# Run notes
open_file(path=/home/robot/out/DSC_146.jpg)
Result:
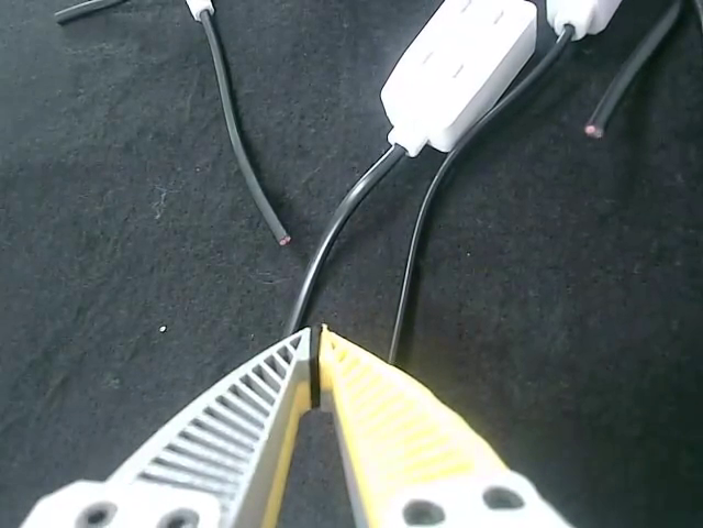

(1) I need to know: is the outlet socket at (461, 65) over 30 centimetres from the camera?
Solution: no
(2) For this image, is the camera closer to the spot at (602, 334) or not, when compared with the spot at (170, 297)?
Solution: yes
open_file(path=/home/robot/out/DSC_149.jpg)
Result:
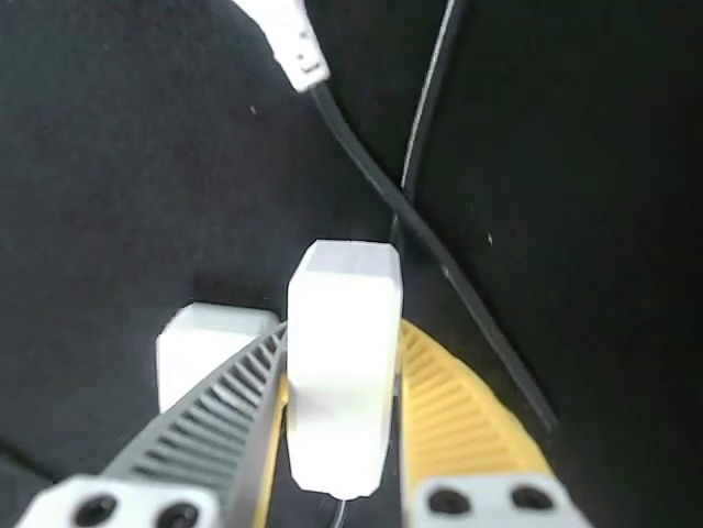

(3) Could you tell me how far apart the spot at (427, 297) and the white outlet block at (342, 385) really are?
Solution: My estimate is 5.7 centimetres.
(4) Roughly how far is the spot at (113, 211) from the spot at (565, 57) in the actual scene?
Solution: 13.1 centimetres or so.
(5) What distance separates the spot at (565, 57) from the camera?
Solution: Somewhere near 12.9 centimetres.
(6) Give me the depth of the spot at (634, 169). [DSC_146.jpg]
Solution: Looks like 14.7 centimetres.
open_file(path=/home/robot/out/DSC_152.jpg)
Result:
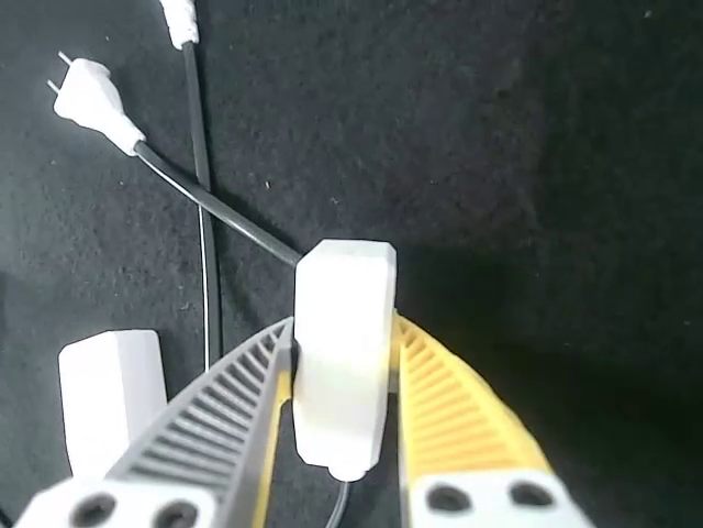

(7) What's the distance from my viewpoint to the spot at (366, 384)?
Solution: I'd say 11.4 centimetres.
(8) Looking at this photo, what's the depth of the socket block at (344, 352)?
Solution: Around 11.5 centimetres.
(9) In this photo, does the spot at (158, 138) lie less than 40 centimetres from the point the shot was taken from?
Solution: yes
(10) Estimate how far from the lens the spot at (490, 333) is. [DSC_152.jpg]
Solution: Maybe 14.1 centimetres.
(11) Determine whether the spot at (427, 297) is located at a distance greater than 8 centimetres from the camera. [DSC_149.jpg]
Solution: yes
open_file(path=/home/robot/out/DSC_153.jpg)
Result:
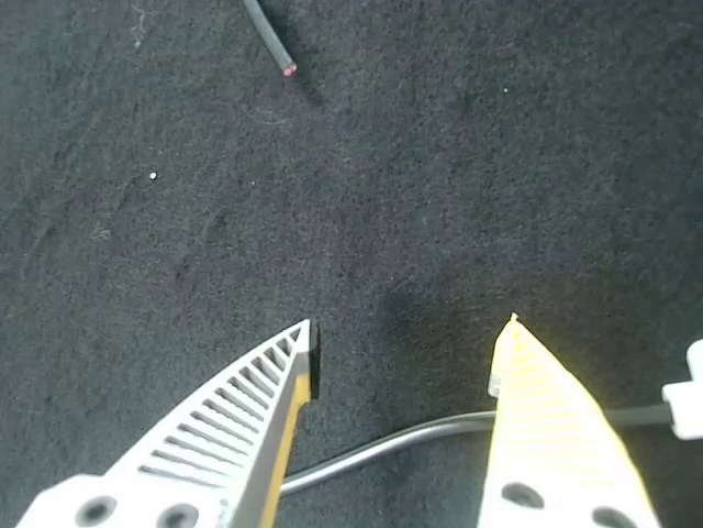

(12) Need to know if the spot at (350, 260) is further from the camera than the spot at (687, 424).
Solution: yes
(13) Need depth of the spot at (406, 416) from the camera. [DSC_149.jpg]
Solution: Maybe 9.7 centimetres.
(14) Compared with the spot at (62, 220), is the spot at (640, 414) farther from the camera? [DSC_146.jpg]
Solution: no
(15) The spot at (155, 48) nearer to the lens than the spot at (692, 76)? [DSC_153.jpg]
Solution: no
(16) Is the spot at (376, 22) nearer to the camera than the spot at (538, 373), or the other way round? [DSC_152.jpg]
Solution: The spot at (538, 373) is nearer.
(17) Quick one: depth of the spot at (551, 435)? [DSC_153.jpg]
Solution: Roughly 8.7 centimetres from the viewpoint.
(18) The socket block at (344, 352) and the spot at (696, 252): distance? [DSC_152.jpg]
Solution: Best guess: 8.9 centimetres.
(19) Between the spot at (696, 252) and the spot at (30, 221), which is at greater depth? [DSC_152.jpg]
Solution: Farther: the spot at (30, 221)
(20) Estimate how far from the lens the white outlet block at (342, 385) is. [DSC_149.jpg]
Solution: Approximately 10.7 centimetres.
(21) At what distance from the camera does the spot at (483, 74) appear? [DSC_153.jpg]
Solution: Approximately 13.7 centimetres.
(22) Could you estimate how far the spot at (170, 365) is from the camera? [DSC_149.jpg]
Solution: The camera is 14.3 centimetres from the spot at (170, 365).
